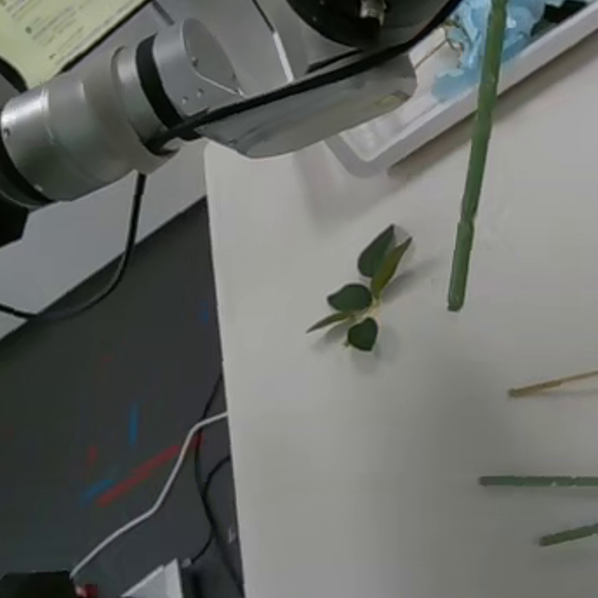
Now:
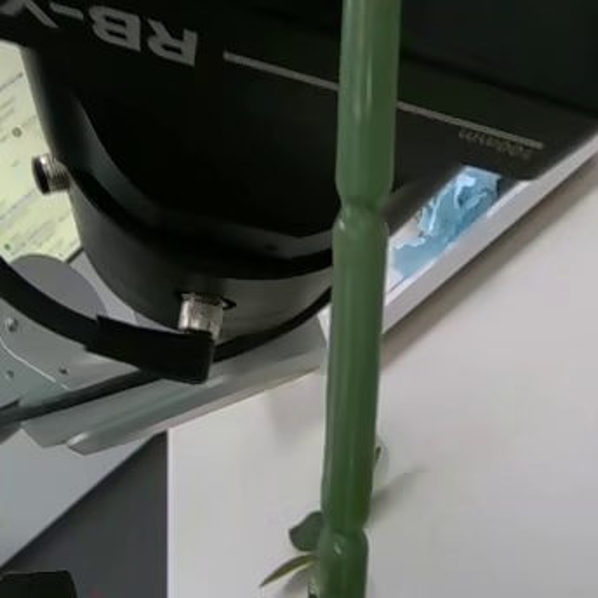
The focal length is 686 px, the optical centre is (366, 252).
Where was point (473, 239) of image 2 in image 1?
[506, 74]
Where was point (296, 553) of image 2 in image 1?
[335, 311]
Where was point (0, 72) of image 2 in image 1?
out of view
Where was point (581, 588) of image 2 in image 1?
[559, 342]
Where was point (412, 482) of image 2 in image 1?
[435, 266]
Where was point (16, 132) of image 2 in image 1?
out of view
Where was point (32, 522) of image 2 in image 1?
[42, 295]
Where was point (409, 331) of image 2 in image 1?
[438, 149]
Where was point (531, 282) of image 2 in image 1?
[551, 118]
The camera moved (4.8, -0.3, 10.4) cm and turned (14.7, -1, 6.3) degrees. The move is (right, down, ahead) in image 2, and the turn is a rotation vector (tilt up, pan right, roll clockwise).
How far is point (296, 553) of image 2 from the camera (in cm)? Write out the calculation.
Same point in image 1: (335, 311)
Lens distortion: small
With the camera's turn undone = (335, 311) rotated by (-14.7, 1, -6.3) degrees = (363, 499)
Shift in x = 363 - 296 = 67 px
Pixels from centre = 363 - 366 = -3 px
Depth = (focal length * move right - pixels from centre * move ahead) / shift = (686 * 4.8 - (-3) * 10.4) / 67 = (3292.8 - (-31.2)) / 67 = 3324 / 67 = 49.6 cm
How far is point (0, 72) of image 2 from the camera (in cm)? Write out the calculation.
Same point in image 1: out of view, so can't triangulate
Estimated depth ≈ 180.8 cm
